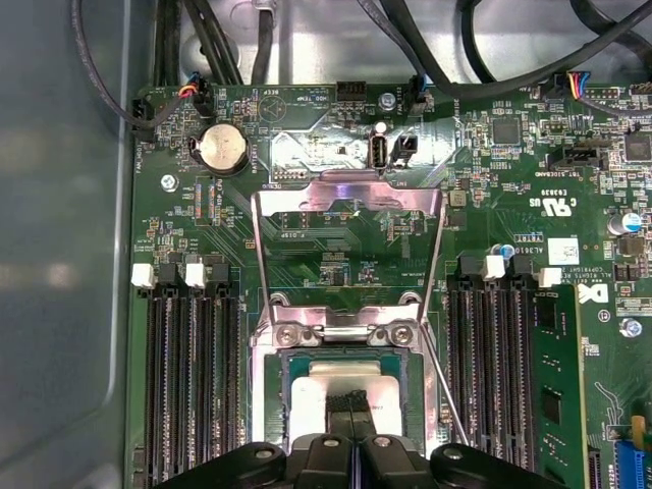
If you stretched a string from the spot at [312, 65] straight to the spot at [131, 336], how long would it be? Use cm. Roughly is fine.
About 15cm.
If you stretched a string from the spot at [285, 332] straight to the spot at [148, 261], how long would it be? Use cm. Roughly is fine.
About 7cm.
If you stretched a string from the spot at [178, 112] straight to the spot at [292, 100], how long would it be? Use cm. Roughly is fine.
About 5cm.
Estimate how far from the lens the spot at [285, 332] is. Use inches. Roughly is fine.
That's 6in.
